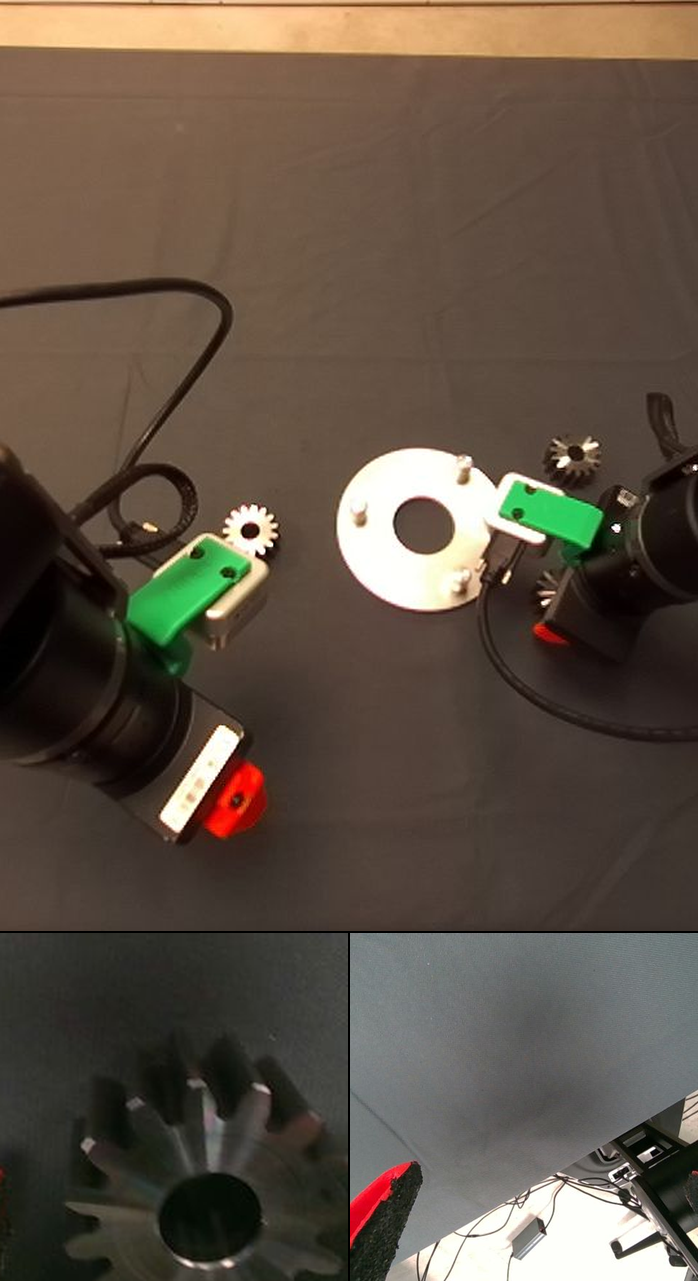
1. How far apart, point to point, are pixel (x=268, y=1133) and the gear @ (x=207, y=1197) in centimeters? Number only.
1.5
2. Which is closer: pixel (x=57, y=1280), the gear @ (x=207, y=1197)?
gear @ (x=207, y=1197)
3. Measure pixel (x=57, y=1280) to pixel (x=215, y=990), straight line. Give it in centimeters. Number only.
6.2
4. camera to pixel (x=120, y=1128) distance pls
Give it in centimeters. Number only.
9.4
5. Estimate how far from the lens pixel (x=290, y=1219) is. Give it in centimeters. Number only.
9.5
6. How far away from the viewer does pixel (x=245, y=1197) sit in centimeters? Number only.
9.6
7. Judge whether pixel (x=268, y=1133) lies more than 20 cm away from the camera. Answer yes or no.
no
